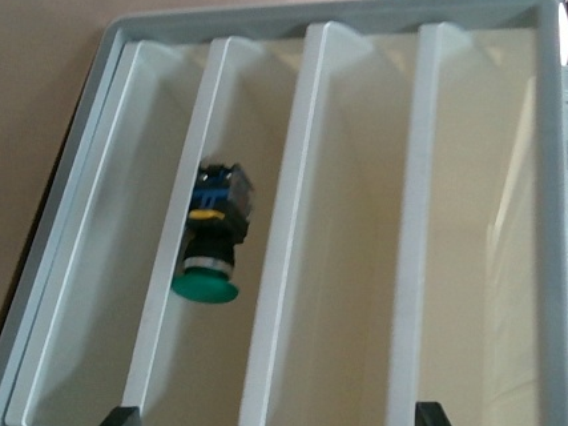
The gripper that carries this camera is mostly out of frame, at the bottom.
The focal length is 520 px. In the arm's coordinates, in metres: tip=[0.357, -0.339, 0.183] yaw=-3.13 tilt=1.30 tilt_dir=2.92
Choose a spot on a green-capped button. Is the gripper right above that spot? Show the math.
Green-capped button: pixel (210, 249)
Where the gripper would land: left of the image
Offset right in the image: about 0.116 m
Offset up in the image: about 0.009 m
Image right, in the arm's axes = (cos(yaw), sin(yaw)) = (cos(-3.13), sin(-3.13)) = (-1.000, -0.012)
Image up, in the arm's axes = (-sin(yaw), cos(yaw)) = (0.012, -1.000)
Move = offset right * image right + offset up * image up = 0.116 * (-1.000, -0.012) + 0.009 * (0.012, -1.000) = (-0.116, -0.010) m
New position = tip + move = (0.357, -0.339) + (-0.116, -0.010) = (0.241, -0.349) m
Length of the move = sqrt((-0.116)^2 + (-0.010)^2) = 0.116 m
Lined up (within 0.02 m)? 0.116 >= 0.02, so no
